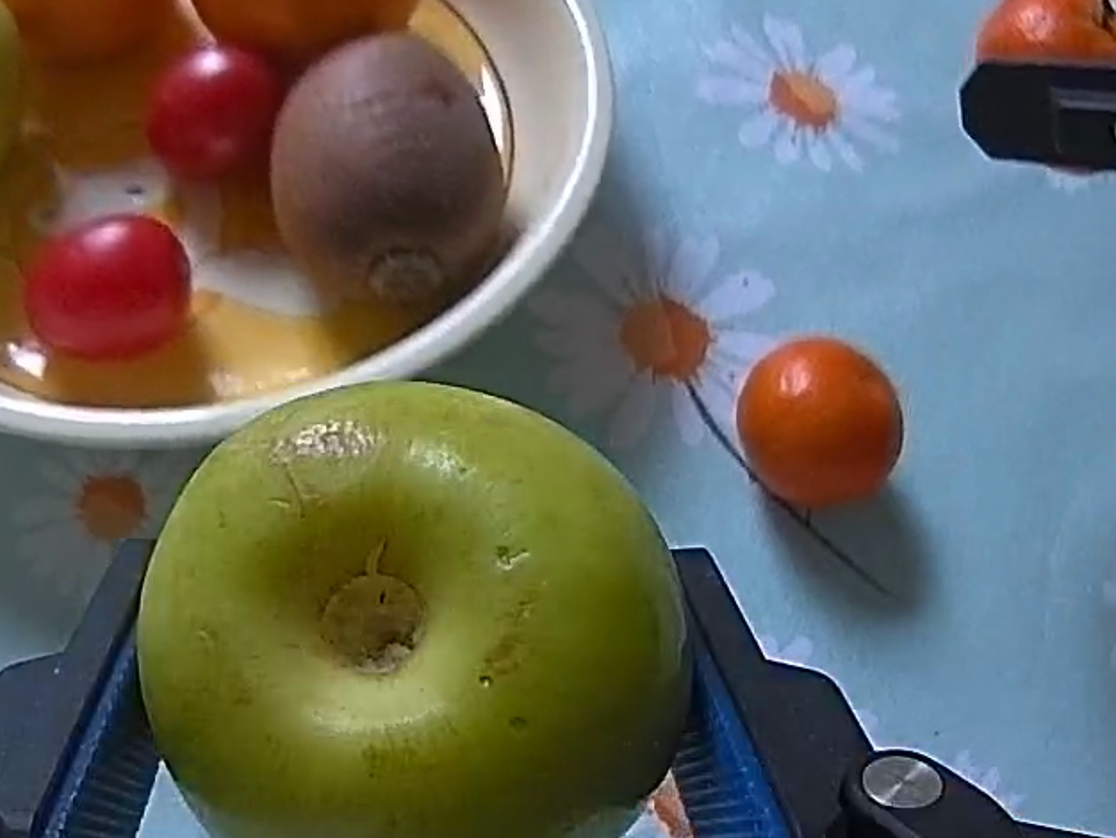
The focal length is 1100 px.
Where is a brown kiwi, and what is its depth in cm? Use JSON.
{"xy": [382, 159], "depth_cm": 21.8}
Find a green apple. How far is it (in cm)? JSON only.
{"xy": [410, 610], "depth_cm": 8.6}
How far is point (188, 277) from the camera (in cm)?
22.2
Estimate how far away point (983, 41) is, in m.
0.184
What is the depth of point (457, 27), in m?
0.290
